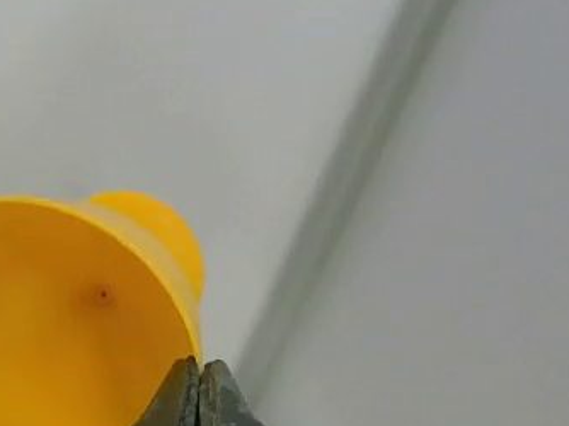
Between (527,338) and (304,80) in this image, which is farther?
(304,80)

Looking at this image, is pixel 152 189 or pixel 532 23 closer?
pixel 532 23

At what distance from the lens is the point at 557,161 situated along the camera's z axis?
41.7 centimetres

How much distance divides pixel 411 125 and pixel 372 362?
0.639 ft

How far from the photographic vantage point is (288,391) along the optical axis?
2.245ft

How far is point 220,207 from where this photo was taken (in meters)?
0.572

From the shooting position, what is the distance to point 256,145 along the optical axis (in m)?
0.545

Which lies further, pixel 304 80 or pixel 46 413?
pixel 304 80

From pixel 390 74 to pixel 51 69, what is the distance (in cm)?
25.2

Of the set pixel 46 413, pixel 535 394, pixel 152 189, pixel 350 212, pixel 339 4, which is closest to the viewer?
pixel 46 413

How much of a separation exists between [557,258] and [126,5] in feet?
1.011

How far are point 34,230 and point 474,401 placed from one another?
0.380m

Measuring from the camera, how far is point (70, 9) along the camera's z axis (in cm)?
42.5

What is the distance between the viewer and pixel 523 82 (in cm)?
44.5

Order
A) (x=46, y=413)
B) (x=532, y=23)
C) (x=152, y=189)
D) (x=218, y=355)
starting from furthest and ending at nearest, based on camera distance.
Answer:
(x=218, y=355) > (x=152, y=189) > (x=532, y=23) > (x=46, y=413)

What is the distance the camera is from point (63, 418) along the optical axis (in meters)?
0.171

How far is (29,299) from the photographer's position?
16.8 cm

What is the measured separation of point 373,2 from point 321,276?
24.7 cm

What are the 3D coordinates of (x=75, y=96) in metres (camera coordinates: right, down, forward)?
(-0.145, -0.081, 0.461)

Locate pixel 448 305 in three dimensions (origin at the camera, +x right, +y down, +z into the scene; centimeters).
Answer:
(11.6, 6.7, 48.8)

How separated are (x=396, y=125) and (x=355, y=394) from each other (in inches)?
9.03

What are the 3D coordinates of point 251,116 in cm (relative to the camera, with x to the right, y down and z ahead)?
(-2.7, -7.3, 52.6)

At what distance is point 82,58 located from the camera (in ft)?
1.469
